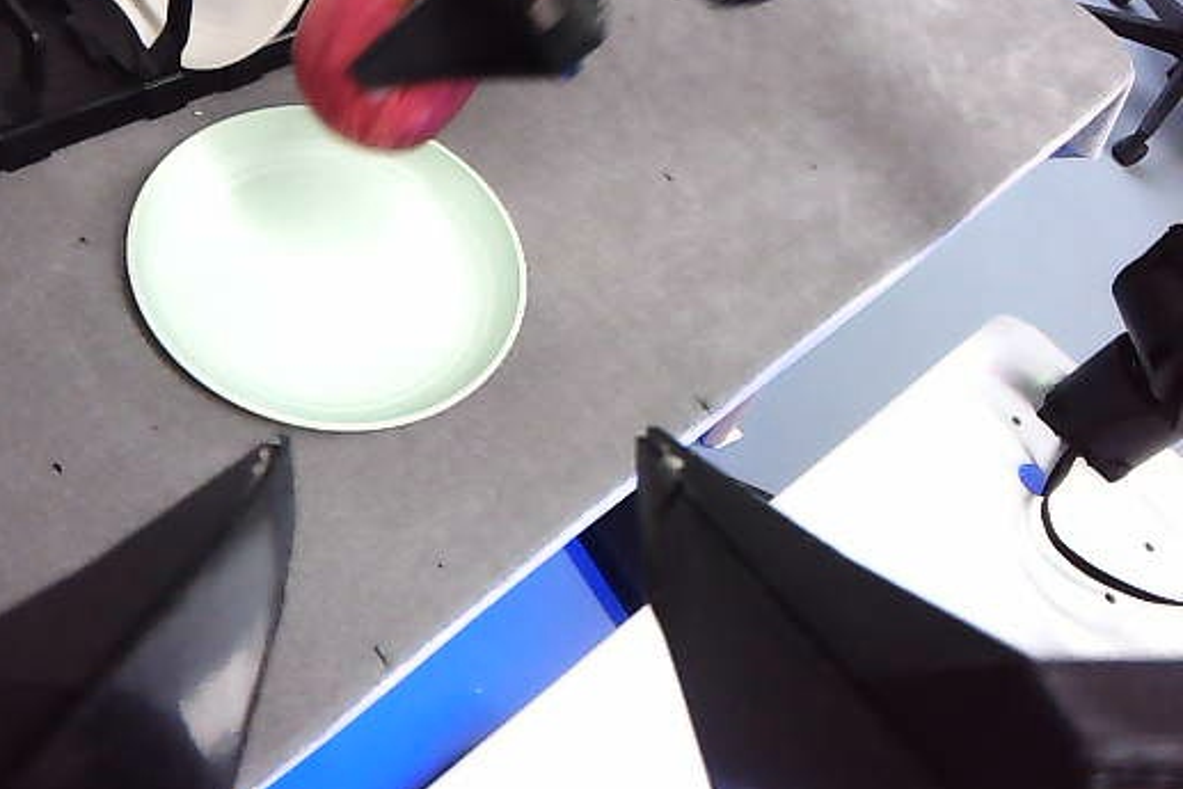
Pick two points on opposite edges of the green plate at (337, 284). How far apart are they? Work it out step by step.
Real size ~ 19.8 cm
Edges: (132, 222), (519, 325)
Size in pixels = sqrt((519 - 132)**2 + (325 - 222)**2) = 400 px
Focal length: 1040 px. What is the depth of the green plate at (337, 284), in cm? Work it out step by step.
Depth = focal length * real size / size in pixels = 1040 * 19.8 / 400 = 51.5 cm
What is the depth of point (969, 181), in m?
0.715
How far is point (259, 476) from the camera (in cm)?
11.5
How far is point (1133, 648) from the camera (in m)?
0.528
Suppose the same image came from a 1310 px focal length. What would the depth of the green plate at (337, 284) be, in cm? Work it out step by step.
Depth = focal length * real size / size in pixels = 1310 * 19.8 / 400 = 64.8 cm
